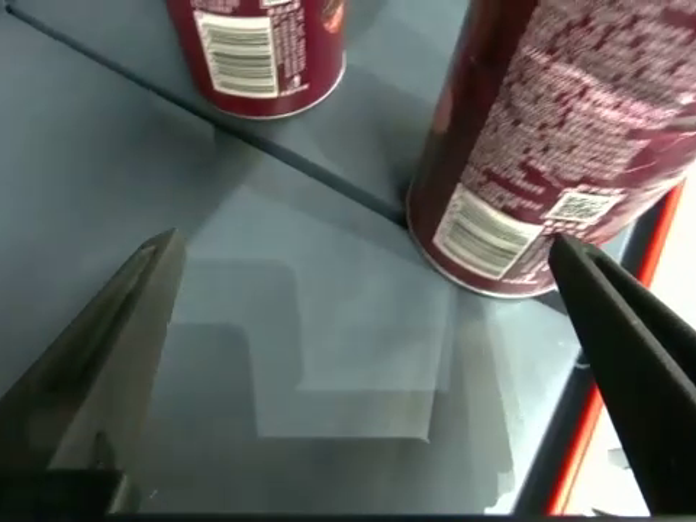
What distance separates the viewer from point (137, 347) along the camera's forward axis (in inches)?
3.60

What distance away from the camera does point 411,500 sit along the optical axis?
137 mm

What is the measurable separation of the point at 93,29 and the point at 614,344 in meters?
0.24

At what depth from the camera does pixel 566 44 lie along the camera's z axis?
0.08m

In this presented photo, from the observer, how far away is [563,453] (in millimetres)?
147

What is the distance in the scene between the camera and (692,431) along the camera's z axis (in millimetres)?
79

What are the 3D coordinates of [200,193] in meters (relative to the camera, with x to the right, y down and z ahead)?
(-0.056, -0.026, 0.181)

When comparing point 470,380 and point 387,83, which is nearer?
point 470,380

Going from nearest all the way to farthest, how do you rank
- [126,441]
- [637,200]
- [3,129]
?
[126,441], [637,200], [3,129]

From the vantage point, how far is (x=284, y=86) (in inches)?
7.03

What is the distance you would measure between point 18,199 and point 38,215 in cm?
1.2

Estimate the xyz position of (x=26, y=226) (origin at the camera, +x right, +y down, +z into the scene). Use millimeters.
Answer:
(-118, -12, 172)

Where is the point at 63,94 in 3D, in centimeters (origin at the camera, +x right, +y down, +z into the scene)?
(-12.2, -7.1, 20.1)

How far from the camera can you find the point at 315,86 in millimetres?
188

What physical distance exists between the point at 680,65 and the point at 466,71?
0.04 metres

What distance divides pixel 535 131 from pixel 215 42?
0.367 ft

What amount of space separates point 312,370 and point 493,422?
0.06 m

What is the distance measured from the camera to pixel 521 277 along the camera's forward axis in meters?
0.15

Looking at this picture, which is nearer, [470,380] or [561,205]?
[561,205]

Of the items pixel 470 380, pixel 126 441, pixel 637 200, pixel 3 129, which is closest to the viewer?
pixel 126 441

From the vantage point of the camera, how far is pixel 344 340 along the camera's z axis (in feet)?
0.52

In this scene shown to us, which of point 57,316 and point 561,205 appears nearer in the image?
point 561,205

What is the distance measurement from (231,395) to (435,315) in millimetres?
72
